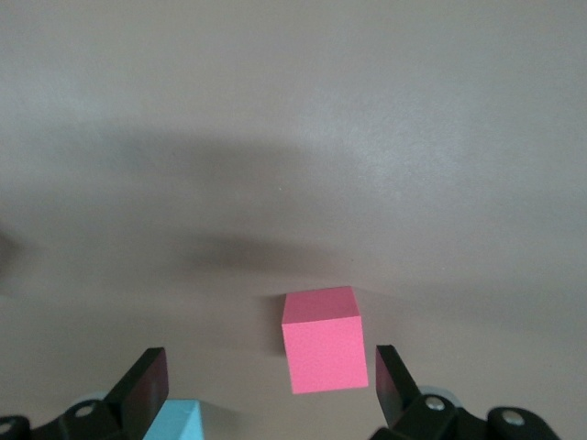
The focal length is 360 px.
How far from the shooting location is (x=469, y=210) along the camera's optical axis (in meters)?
0.300

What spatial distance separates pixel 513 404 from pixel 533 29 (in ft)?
1.078

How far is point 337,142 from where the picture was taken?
0.294 metres

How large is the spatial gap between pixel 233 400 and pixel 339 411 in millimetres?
104

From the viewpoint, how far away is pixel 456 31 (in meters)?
0.274

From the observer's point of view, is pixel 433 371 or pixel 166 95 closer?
pixel 166 95

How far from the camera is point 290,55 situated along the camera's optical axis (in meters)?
0.282

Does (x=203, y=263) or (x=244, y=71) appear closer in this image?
(x=244, y=71)

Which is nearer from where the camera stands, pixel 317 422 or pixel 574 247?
pixel 574 247

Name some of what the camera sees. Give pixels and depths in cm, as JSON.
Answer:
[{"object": "red block", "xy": [322, 341], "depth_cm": 25.9}, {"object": "light blue block", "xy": [174, 421], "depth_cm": 32.0}]

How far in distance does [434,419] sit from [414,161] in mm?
231

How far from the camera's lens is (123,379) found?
0.395 feet

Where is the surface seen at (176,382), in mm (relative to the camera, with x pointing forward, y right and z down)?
(343, -116, 157)

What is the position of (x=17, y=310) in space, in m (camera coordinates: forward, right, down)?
(0.334, -0.264, 0.084)

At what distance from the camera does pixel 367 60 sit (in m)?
0.281

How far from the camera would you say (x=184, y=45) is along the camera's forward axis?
284mm

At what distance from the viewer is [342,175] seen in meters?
0.299

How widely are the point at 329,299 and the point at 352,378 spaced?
2.45 inches
